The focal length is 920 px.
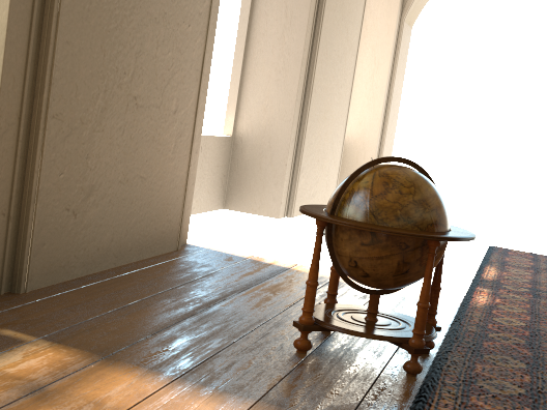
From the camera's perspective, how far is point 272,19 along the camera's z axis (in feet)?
45.8

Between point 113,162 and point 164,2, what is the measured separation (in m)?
1.61

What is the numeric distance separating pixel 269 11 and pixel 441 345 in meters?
8.05

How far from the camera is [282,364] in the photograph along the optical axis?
6029 millimetres

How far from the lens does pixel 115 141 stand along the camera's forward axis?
8.06m

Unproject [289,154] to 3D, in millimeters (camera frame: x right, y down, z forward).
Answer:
(250, -768, 14086)

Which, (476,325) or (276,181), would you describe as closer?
(476,325)

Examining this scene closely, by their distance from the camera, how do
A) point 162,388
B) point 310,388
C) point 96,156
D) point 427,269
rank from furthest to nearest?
point 96,156, point 427,269, point 310,388, point 162,388

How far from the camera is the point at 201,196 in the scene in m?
13.3

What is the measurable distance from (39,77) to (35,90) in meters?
0.10

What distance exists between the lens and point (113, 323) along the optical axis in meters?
6.47

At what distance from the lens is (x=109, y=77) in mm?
7746

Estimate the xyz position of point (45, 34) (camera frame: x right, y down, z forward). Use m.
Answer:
(-1.65, -1.23, 6.75)

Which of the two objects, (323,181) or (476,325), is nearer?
(476,325)

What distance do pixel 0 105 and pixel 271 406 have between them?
115 inches

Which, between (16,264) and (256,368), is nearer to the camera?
(256,368)

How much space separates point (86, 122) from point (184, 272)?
6.23 feet

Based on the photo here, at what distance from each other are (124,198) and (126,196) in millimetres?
41

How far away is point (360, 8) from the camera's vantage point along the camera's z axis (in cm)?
1675

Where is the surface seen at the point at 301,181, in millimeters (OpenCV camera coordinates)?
(461, -373, 14761)

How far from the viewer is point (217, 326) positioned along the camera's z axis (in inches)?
268

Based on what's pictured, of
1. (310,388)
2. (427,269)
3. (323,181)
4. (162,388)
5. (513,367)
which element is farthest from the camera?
(323,181)

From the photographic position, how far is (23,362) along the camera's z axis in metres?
5.31
